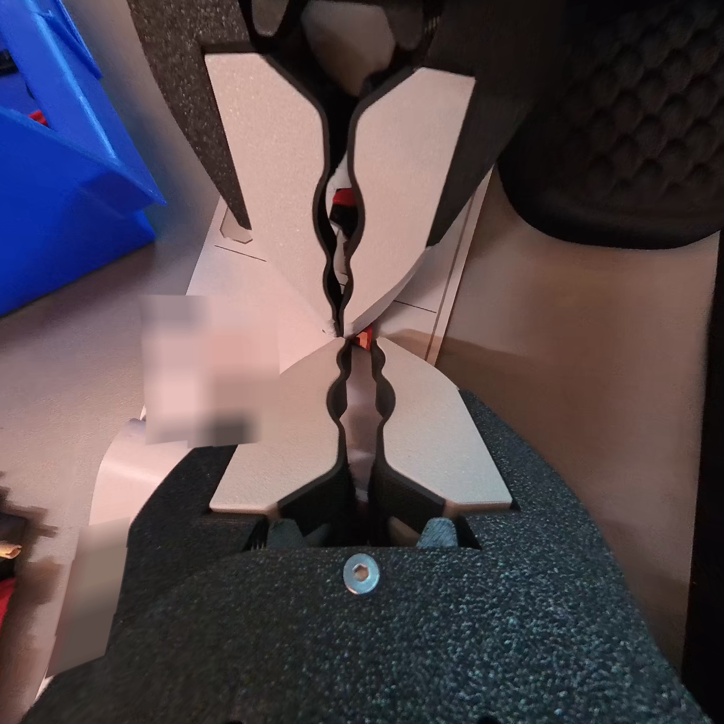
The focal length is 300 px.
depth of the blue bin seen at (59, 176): 0.09 m
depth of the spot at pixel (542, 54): 0.07 m
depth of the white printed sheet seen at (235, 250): 0.15 m
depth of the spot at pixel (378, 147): 0.08 m
